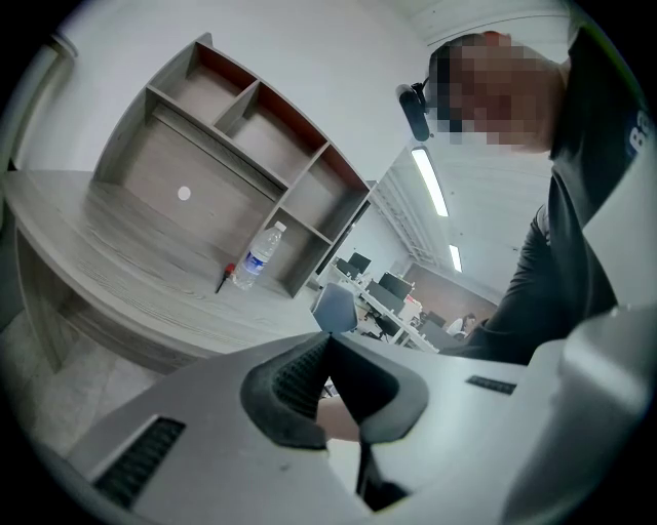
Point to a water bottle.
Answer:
(262, 255)

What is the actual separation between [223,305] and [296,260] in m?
0.392

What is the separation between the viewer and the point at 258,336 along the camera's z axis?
11.48 inches

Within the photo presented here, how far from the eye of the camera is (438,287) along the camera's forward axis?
3849 mm

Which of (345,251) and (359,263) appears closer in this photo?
(359,263)

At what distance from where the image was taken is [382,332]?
2.719 metres

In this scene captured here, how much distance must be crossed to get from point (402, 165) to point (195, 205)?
8.608 ft

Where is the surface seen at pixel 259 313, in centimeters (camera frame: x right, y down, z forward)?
(-17.6, 13.6, 36.7)

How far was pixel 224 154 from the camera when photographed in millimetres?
393

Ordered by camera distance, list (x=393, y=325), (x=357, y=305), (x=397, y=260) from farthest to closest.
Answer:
1. (x=397, y=260)
2. (x=357, y=305)
3. (x=393, y=325)

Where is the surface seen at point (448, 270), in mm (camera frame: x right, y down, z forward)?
(3471, 287, 3829)

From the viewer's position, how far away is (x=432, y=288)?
3963 mm

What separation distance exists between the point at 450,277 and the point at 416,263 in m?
1.172

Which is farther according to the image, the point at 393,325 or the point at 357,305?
the point at 357,305

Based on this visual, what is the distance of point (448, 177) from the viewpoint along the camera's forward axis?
171.9 cm

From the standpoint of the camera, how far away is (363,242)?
3.839 meters

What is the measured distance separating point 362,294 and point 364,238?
1639 mm

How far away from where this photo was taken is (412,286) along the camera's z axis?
2.190 meters
